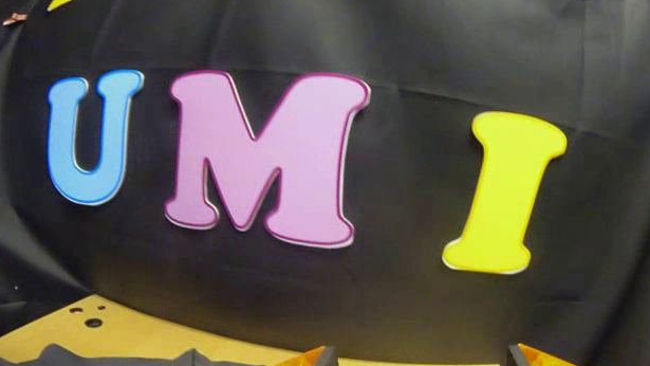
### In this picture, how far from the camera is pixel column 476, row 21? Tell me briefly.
Close to 501 mm.

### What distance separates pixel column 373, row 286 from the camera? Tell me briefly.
I'd estimate 599 mm.

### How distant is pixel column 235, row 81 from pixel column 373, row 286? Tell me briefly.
Looks like 487 mm.

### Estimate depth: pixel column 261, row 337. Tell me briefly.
687 mm.

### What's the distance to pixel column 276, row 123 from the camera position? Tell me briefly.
Looks like 560 mm.

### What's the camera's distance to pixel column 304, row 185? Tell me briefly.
It's about 569 mm away.

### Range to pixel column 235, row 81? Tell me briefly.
Close to 571 mm.

